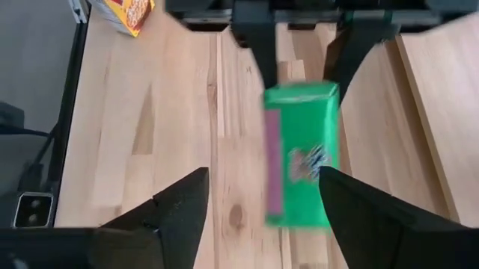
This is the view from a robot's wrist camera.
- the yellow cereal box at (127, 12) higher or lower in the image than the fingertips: higher
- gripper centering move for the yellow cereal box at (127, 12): 7.6 inches to the left / 4.0 inches up
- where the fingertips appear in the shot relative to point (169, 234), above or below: above
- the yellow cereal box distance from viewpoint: 14.6 inches
